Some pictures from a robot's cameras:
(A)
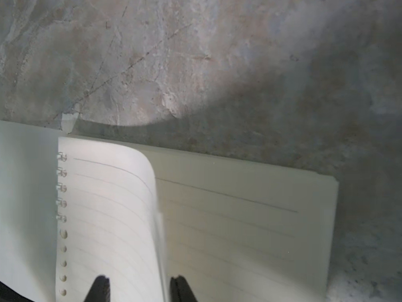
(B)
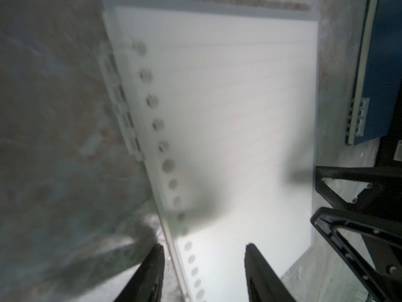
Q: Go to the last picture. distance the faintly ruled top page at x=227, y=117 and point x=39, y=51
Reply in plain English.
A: The estimated distance from point x=39, y=51 to the faintly ruled top page at x=227, y=117 is 3.4 inches.
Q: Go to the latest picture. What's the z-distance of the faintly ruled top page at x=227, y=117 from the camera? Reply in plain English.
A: The faintly ruled top page at x=227, y=117 has a depth from the camera of 4.1 inches.
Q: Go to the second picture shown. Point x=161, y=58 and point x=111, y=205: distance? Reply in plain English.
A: Taking depth into account, point x=161, y=58 and point x=111, y=205 are 2.8 inches apart.
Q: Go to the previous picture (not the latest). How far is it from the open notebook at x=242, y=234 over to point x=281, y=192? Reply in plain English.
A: The distance from the open notebook at x=242, y=234 to point x=281, y=192 is 1.0 inches.
